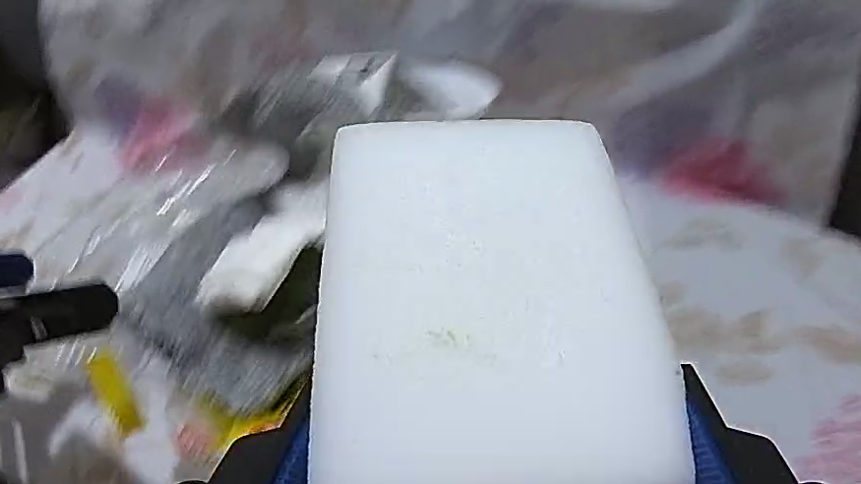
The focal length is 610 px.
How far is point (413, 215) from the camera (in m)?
0.129
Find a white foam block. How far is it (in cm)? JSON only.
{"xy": [496, 375], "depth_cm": 10.3}
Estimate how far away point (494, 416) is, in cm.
9.7
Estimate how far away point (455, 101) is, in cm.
39.5
